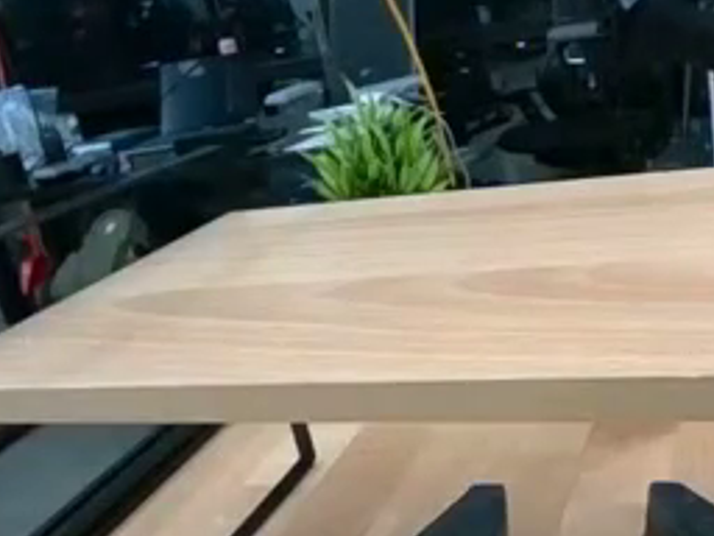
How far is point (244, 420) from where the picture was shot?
24.6cm

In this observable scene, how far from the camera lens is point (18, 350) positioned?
31.6 centimetres

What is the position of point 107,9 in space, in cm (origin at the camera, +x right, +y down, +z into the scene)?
(-97.1, -101.4, 392.4)

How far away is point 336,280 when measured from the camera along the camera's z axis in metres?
0.318

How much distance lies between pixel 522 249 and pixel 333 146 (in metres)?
0.464

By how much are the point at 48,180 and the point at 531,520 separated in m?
2.789

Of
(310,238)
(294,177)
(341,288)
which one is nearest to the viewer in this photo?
(341,288)

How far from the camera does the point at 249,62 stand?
3.557m

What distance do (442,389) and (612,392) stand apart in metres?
0.042

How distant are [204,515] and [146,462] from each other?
7.0 centimetres

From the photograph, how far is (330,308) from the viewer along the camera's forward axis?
11.44 inches

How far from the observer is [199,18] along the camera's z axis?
3.774m

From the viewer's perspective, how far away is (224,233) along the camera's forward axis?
434 millimetres

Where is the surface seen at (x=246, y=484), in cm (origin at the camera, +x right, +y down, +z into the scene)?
(-6.1, 12.1, 51.0)

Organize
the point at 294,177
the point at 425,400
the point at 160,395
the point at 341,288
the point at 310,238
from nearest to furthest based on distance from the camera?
the point at 425,400, the point at 160,395, the point at 341,288, the point at 310,238, the point at 294,177

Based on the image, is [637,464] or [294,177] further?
[294,177]

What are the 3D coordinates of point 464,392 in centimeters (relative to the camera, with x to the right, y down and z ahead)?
(2.6, 3.0, 21.5)

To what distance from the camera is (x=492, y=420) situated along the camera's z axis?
0.214 m

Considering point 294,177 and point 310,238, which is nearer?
point 310,238

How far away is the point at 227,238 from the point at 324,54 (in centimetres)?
301.6

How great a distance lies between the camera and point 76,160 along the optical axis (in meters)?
3.136

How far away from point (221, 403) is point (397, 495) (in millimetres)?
231

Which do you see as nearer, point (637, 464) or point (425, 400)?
point (425, 400)
